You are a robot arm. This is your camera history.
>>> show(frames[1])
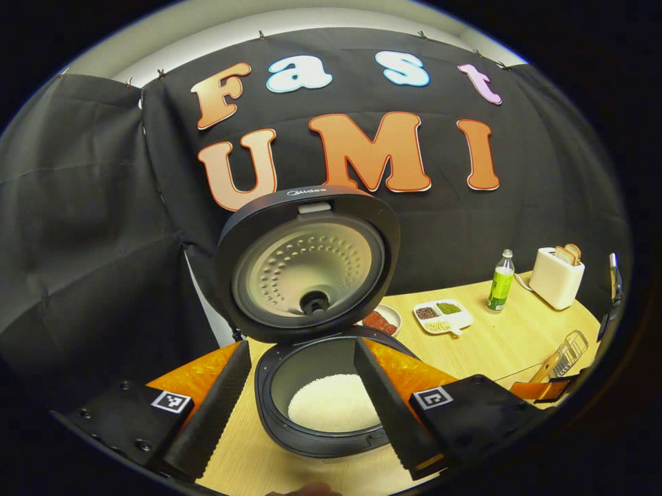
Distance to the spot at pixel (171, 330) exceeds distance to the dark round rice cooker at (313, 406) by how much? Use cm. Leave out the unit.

40.0

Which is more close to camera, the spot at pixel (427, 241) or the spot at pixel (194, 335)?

spot at pixel (427, 241)

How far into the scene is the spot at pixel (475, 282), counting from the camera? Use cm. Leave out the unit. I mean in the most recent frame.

71.1

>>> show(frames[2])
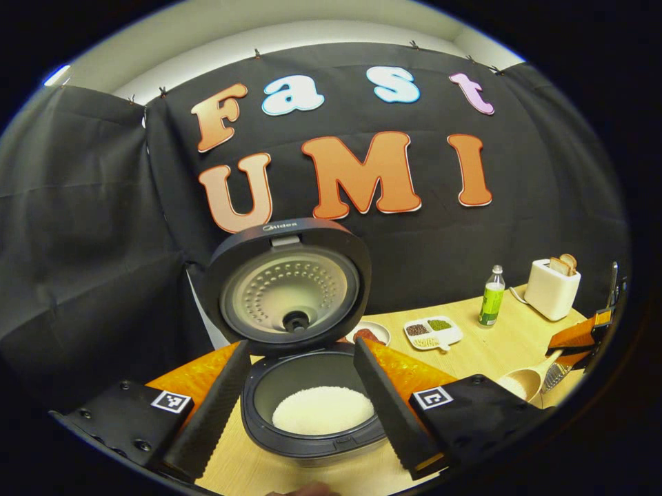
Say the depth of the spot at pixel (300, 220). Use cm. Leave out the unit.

26.0

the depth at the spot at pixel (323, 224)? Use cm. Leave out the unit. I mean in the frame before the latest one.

22.6

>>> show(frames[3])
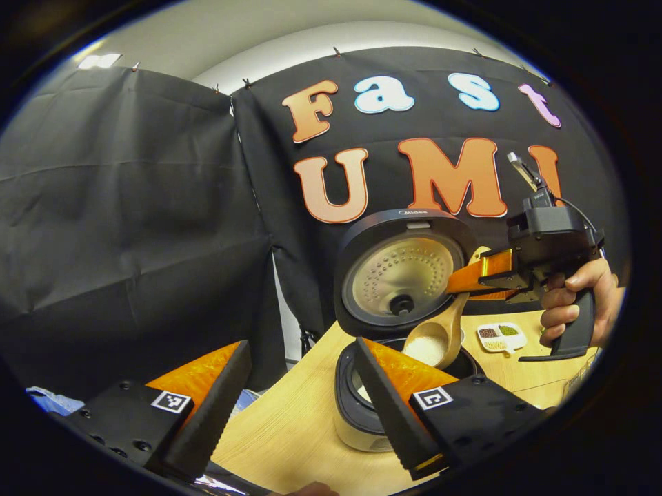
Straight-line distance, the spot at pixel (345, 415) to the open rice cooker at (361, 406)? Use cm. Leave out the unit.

2.5

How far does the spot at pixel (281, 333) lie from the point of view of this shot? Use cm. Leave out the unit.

115.8

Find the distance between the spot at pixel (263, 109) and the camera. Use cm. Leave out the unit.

85.6

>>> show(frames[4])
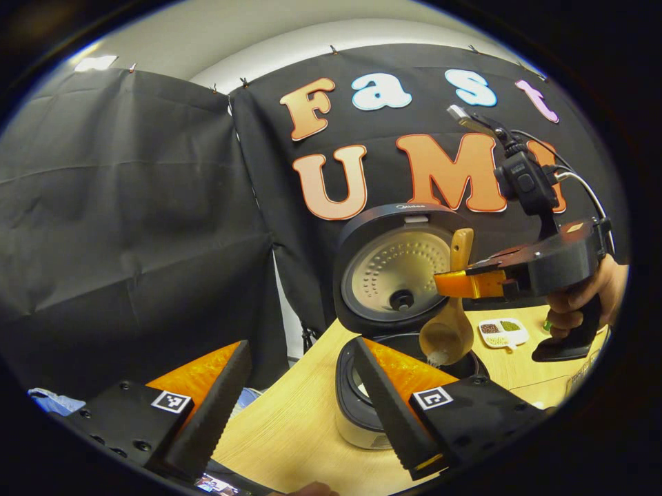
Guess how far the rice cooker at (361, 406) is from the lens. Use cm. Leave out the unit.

21.6

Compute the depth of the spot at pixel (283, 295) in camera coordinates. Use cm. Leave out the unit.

112.4

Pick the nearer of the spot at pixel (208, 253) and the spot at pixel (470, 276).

spot at pixel (470, 276)

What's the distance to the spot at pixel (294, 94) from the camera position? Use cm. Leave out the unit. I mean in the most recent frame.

76.5

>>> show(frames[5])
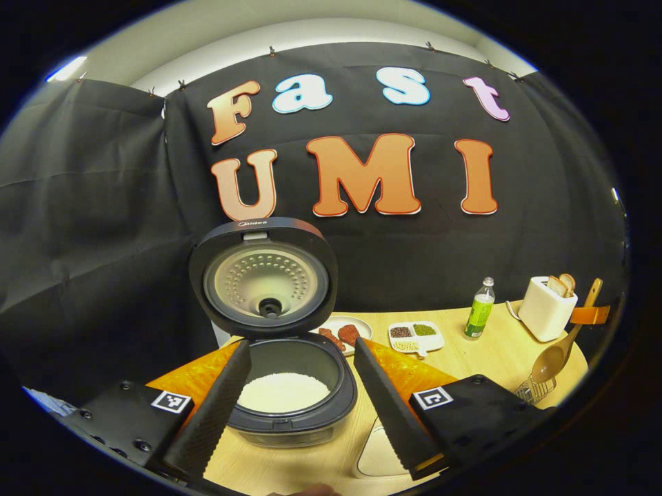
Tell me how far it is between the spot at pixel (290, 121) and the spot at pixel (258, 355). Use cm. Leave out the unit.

81.1

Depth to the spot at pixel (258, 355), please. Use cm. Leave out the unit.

36.1

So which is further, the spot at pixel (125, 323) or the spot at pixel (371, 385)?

spot at pixel (125, 323)

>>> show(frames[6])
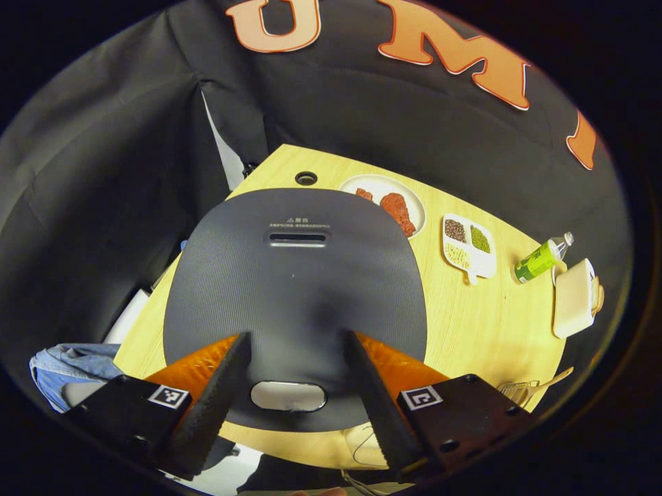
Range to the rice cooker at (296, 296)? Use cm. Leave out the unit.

15.9

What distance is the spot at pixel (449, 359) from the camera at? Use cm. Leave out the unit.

32.3

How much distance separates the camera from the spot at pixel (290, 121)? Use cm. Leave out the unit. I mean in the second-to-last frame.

65.9

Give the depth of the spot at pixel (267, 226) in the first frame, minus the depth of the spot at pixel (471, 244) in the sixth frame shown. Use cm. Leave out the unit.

-24.6

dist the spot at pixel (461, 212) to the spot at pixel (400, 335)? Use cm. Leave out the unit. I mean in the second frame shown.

48.4

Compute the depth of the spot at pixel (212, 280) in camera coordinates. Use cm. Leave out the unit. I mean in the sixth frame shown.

15.5

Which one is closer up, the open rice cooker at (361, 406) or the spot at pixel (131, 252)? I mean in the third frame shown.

open rice cooker at (361, 406)

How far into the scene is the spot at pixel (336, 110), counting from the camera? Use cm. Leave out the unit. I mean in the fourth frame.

71.0

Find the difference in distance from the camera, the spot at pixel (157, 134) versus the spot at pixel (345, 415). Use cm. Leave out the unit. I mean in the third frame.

27.8

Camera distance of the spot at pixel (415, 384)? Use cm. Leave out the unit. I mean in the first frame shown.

8.3

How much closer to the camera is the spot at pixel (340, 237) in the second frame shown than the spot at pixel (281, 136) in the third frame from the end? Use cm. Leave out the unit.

60.1

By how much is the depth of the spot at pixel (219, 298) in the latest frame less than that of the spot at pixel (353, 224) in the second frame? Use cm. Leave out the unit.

53.3

